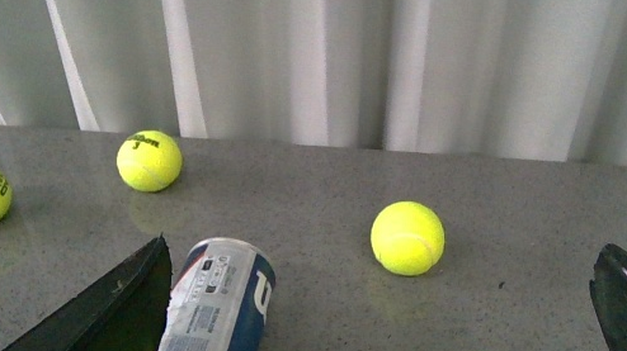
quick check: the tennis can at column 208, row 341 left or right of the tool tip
left
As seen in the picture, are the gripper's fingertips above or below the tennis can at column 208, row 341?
above
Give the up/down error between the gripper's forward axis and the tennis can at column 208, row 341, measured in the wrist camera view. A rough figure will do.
down by 0.20 metres
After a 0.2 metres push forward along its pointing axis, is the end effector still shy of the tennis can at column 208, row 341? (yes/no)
no
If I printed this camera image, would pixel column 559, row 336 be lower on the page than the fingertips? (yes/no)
yes
